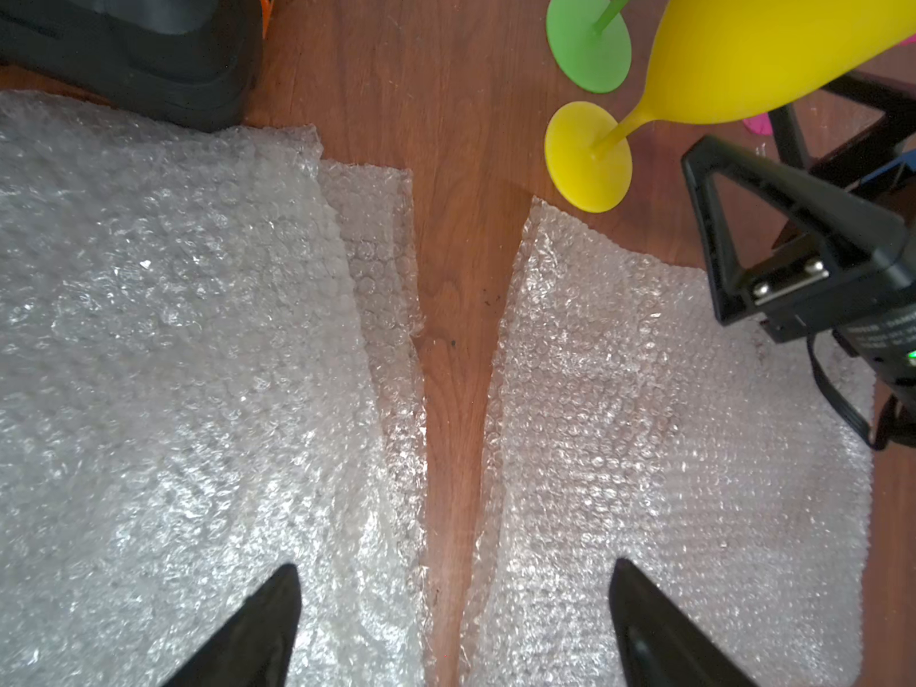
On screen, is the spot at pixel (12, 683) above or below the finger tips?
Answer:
below
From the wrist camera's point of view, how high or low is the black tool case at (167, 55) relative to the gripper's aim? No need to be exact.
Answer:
up by 115 mm
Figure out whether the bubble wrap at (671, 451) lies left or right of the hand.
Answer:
right
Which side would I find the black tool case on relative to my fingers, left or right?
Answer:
left
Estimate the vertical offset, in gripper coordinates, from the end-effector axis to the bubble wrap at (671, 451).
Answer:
down by 100 mm
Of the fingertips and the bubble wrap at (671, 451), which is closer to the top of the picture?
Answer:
the bubble wrap at (671, 451)
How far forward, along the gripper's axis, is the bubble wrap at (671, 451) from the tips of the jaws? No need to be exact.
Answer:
157 mm
